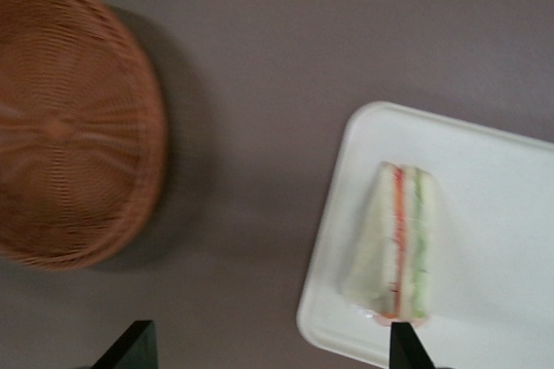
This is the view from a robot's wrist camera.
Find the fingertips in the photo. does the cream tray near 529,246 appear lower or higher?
In the photo, the cream tray near 529,246 appears higher than the fingertips.
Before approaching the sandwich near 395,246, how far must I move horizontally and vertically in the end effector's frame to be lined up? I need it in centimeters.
Move 10.2cm to the right and 3.4cm down.
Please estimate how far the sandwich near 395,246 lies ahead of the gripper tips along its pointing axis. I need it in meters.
Looks like 0.231m.
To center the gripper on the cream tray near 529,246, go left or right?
Right for the cream tray near 529,246.
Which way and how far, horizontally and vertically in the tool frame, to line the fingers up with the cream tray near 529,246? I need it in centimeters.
Go 22.5cm to the right and 2.8cm down.
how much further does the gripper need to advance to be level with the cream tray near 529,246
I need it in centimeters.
Something like 20.9cm.
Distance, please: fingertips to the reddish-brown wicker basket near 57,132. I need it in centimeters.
39.8cm.
